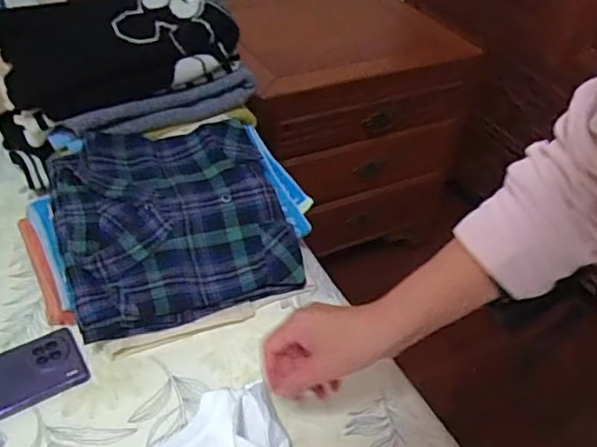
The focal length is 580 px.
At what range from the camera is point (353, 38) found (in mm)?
1355

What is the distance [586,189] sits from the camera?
1.290 feet

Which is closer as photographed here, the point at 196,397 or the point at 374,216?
the point at 196,397

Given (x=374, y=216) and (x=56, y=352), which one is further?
(x=374, y=216)

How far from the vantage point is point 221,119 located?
0.871 meters

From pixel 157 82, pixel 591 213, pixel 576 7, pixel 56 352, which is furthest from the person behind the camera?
pixel 576 7

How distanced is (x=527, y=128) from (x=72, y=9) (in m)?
1.149

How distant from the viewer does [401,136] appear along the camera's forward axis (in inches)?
52.59

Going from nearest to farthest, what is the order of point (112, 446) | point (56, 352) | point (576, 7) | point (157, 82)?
point (112, 446) → point (56, 352) → point (157, 82) → point (576, 7)

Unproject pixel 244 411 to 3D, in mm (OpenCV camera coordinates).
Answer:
(-51, 175, 544)

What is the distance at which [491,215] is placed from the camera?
448 millimetres

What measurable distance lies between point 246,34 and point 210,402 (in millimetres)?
1122

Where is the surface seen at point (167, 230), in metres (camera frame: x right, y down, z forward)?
(-0.157, 0.009, 0.702)

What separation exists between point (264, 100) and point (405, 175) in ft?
1.540

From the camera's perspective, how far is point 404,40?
140.2cm

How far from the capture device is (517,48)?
138.3 cm

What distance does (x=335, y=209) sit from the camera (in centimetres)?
137.3

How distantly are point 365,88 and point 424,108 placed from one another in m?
0.203

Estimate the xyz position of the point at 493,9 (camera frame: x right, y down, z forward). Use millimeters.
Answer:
(473, -522, 1423)

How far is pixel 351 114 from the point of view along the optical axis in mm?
1217

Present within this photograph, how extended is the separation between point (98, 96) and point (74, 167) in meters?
0.200

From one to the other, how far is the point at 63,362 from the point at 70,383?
0.090ft

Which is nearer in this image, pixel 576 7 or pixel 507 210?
pixel 507 210
